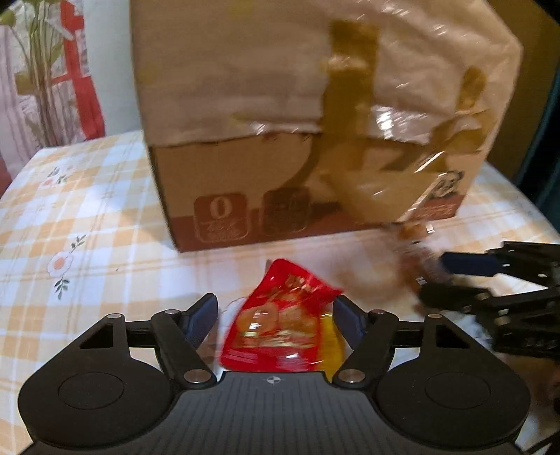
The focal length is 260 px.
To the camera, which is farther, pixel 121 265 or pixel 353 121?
pixel 121 265

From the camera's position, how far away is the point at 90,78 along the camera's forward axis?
18.53 inches

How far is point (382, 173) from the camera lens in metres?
0.156

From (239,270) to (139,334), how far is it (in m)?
0.108

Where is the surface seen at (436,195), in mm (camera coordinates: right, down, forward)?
(151, -39, 207)

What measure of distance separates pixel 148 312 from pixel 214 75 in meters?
0.147

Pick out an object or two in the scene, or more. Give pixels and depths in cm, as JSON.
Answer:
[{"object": "red snack packet", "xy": [280, 322], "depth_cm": 14.0}, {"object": "yellow packet", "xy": [329, 336], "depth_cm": 14.0}]

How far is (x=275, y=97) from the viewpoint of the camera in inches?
4.73

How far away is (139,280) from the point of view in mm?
171

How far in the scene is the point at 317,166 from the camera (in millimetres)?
158

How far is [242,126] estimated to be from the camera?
0.129 meters

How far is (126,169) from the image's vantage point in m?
0.270

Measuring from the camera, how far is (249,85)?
0.113m

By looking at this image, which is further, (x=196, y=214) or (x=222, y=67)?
(x=196, y=214)

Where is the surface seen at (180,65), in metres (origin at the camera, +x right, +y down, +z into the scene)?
(-0.044, -0.080, 0.097)

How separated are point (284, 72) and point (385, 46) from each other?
60 mm

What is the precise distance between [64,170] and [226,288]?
308 millimetres
